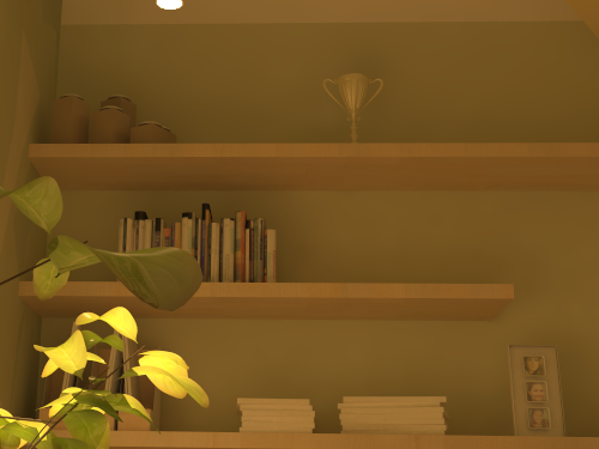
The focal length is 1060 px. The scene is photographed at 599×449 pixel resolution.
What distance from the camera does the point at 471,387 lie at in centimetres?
309

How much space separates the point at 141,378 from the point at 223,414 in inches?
10.1

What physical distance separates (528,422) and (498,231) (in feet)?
2.00

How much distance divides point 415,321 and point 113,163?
0.99 meters

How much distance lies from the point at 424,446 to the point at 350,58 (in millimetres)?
1275

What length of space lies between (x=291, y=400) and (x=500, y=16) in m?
1.45

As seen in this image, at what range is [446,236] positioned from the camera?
3.22 m

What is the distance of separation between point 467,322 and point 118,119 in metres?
1.18

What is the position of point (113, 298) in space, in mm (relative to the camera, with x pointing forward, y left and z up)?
(2870, 509, -203)

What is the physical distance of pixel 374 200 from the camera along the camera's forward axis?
10.7 feet

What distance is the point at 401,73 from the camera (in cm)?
337

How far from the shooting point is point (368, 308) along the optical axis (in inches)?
117

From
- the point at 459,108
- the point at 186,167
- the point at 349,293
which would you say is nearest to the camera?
the point at 349,293

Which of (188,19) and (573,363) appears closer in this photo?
(573,363)

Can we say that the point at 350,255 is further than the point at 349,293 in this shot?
Yes

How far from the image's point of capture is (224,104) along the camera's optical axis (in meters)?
3.33

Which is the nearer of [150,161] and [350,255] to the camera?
[150,161]

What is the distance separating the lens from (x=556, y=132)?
332 cm

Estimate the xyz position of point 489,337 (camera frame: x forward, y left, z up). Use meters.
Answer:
(3.13, -0.55, -0.33)

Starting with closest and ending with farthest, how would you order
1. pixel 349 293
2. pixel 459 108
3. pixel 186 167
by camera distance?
pixel 349 293 < pixel 186 167 < pixel 459 108

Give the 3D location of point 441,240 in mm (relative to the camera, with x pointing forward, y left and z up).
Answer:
(3216, -422, -47)

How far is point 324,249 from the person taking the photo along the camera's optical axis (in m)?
3.20

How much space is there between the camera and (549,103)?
3348mm
